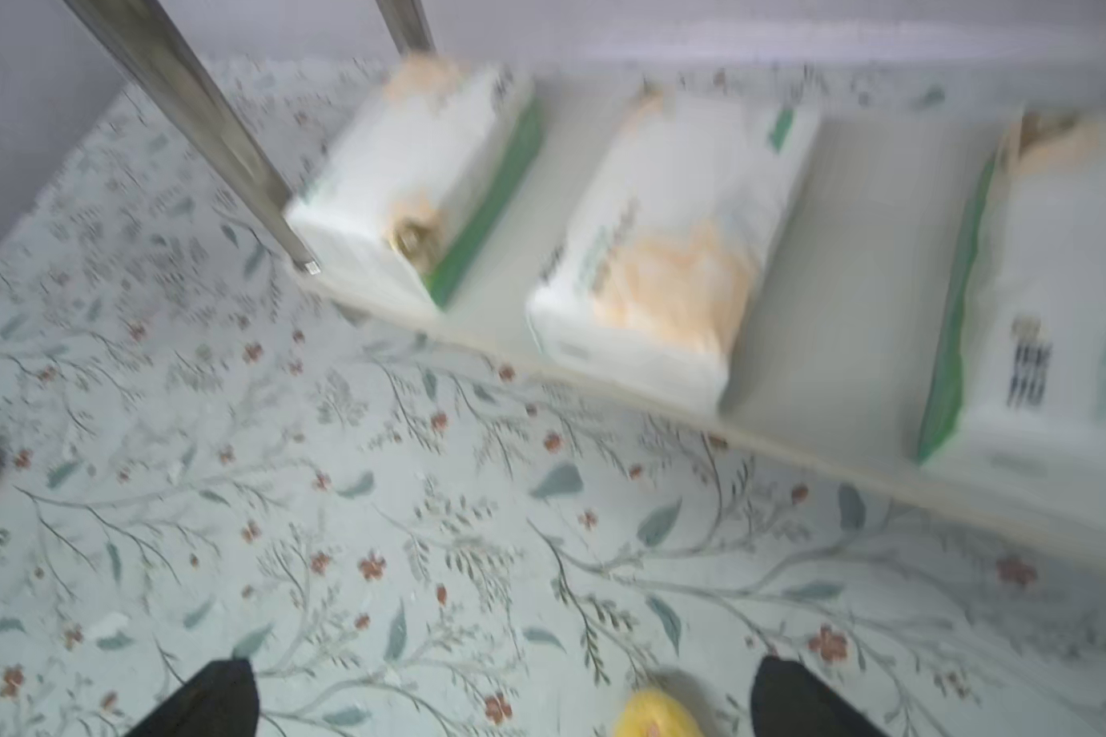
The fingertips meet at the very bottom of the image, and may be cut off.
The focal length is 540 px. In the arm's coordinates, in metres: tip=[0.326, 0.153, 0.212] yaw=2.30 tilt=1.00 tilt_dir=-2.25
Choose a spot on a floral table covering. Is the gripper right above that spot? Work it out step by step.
Floral table covering: pixel (464, 549)
Spot straight below the gripper: (605, 710)
Error right in the picture ≈ -0.076 m
Error up in the picture ≈ 0.077 m
Picture right, in the arm's axes = (cos(yaw), sin(yaw)) = (cos(2.30), sin(2.30)) = (-0.666, 0.746)
Picture up, in the arm's axes = (-sin(yaw), cos(yaw)) = (-0.746, -0.666)
Move = error right × picture right + error up × picture up = -0.076 × (-0.666, 0.746) + 0.077 × (-0.746, -0.666) = (-0.007, -0.108) m
Goal = tip + move = (0.326, 0.153) + (-0.007, -0.108) = (0.319, 0.045) m
Length of the move = √((-0.007)² + (-0.108)²) = 0.108 m
Lined up (within 0.02 m)? 0.108 ≥ 0.02, so no
